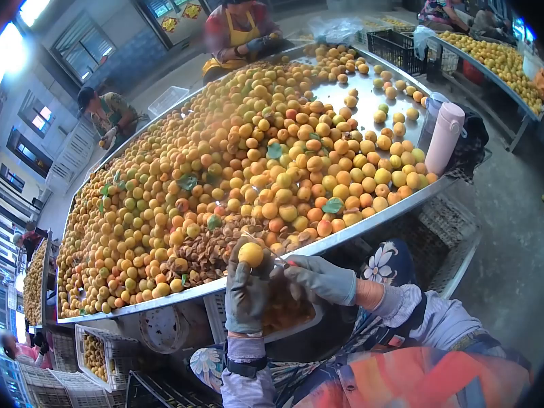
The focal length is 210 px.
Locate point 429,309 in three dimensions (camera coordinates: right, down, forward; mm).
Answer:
(254, 166, 230)

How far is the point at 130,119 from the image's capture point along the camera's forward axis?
4.070 ft

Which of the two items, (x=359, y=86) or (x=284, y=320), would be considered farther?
(x=359, y=86)

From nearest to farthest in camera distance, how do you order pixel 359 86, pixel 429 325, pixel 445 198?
1. pixel 429 325
2. pixel 445 198
3. pixel 359 86

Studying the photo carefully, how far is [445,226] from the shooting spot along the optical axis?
2.041 feet

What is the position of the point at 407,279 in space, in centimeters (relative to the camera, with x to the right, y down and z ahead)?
(28.7, 15.5, 35.3)

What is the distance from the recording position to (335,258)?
0.834m

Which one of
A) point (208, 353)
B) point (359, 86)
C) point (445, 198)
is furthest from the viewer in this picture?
point (359, 86)

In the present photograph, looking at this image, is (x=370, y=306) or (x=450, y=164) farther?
(x=450, y=164)

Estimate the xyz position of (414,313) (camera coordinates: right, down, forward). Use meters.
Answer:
(0.240, 0.180, 0.251)

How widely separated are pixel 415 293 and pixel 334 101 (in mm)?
680

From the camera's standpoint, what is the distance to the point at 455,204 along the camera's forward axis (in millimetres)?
509

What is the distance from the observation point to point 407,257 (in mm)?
367

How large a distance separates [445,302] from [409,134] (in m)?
0.540

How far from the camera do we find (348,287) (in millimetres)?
267

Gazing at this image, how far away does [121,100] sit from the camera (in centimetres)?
111.1

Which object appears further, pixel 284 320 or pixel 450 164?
pixel 284 320

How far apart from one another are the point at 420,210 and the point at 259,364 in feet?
2.772

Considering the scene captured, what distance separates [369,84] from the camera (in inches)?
27.67

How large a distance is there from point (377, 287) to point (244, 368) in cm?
25.0

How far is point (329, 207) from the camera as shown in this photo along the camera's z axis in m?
0.469

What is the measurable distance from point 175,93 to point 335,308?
86.27 inches

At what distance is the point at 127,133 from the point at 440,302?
76.02 inches
